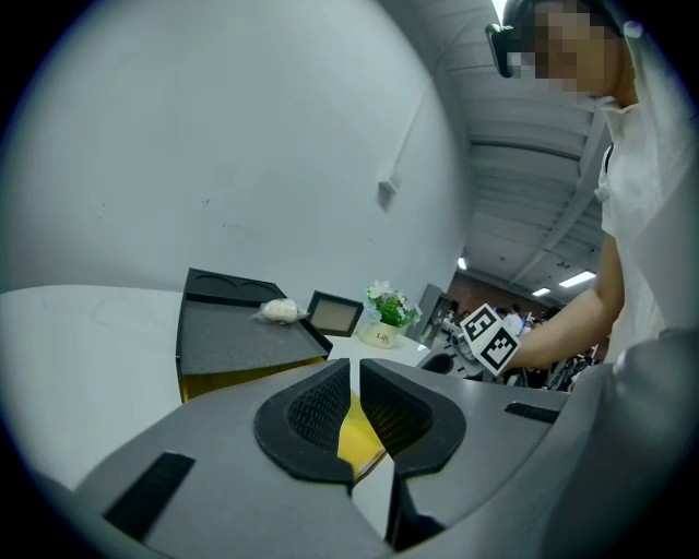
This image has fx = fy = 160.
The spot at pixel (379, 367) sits 9.4 cm from the camera.
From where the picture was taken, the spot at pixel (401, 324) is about 47.6 cm away.
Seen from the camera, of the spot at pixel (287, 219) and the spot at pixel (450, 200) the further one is the spot at pixel (450, 200).
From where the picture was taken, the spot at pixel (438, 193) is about 100.1 cm away.
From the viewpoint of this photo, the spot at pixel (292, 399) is 5.7 cm away.
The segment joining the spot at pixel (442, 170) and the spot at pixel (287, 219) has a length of 112.6 cm.
